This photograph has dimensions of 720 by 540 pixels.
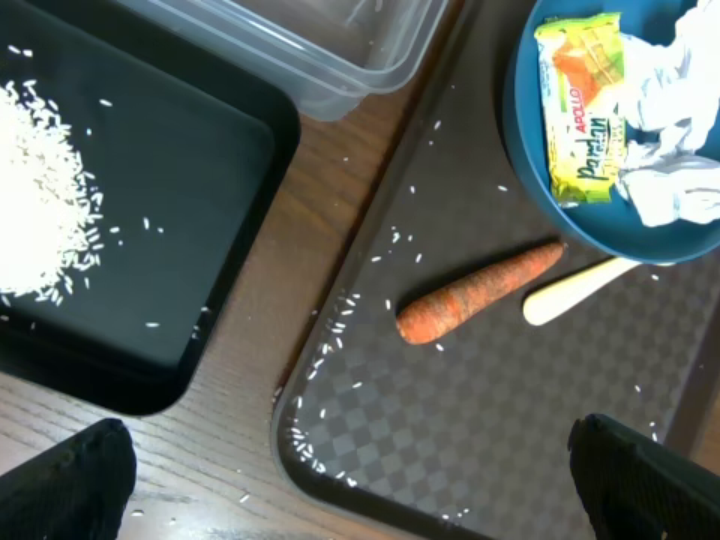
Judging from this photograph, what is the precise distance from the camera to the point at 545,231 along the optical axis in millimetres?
344

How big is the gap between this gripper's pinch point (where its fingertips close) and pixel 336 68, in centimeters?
16.7

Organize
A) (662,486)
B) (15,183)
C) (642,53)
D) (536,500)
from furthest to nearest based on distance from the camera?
(536,500) → (642,53) → (15,183) → (662,486)

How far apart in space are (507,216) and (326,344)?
0.494 feet

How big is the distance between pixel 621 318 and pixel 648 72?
17.0 centimetres

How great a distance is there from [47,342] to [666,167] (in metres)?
0.396

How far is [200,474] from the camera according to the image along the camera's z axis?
0.288 metres

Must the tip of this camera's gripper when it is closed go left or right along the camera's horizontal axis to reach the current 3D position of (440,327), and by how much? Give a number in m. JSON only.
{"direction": "right", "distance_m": 0.052}

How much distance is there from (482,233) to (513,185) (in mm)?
41

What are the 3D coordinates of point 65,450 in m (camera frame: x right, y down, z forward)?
(-0.047, 0.029, 0.076)

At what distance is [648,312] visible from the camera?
367 mm

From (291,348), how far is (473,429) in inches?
5.36

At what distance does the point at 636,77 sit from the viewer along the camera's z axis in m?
0.323

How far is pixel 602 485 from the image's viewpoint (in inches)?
3.34

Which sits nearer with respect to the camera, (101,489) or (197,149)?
(101,489)

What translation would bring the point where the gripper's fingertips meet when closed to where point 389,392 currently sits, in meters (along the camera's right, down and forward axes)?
(0.022, 0.045, 0.220)

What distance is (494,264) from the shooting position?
32.3cm

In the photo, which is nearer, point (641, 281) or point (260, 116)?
point (260, 116)

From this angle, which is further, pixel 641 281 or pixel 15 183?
pixel 641 281

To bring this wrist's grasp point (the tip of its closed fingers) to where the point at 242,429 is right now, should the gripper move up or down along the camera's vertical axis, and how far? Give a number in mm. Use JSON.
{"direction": "down", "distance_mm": 63}

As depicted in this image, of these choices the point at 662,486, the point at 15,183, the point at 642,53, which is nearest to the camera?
the point at 662,486

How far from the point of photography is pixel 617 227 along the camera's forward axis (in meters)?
0.334

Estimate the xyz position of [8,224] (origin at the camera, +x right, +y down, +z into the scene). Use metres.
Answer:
(-0.191, -0.025, 0.257)

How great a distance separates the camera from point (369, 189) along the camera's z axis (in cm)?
31.3

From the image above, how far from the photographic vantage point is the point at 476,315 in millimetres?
330

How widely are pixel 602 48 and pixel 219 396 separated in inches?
13.02

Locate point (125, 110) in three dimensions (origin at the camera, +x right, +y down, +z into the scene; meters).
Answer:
(-0.134, -0.091, 0.272)
